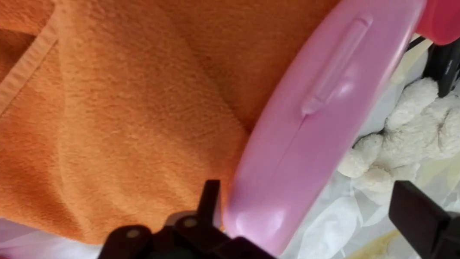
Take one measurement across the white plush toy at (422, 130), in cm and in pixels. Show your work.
Actual span ≈ 16.9 cm
Edge pixels: (368, 190), (454, 95)
Span in the image = √((454 - 368)² + (190 - 95)²) = 128 px
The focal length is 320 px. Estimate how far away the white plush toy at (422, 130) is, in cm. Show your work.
Distance = focal length · actual span / span in the image = 320 · 16.9 / 128 = 42.2 cm
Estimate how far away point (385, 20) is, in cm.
13.2
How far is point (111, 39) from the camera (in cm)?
11.0
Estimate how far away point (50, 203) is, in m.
0.198
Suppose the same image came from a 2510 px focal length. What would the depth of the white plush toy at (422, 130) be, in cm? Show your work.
Distance = focal length · actual span / span in the image = 2510 · 16.9 / 128 = 331.4 cm
